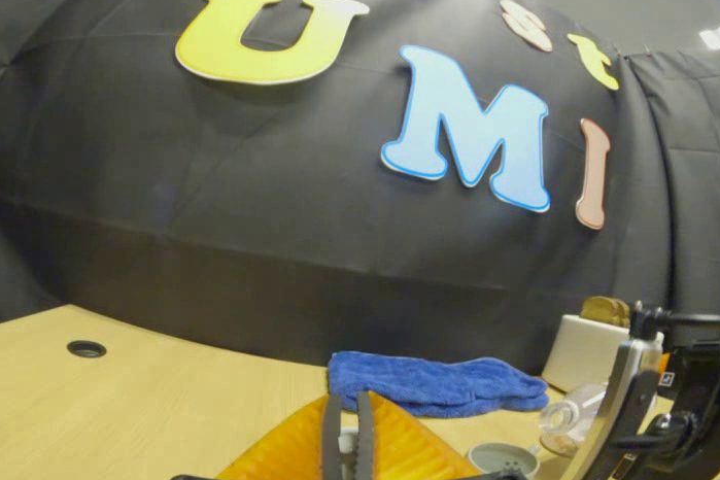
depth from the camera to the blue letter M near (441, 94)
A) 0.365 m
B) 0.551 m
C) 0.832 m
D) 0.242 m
B
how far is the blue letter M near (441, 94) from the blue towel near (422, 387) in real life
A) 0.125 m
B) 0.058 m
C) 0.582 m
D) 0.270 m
C
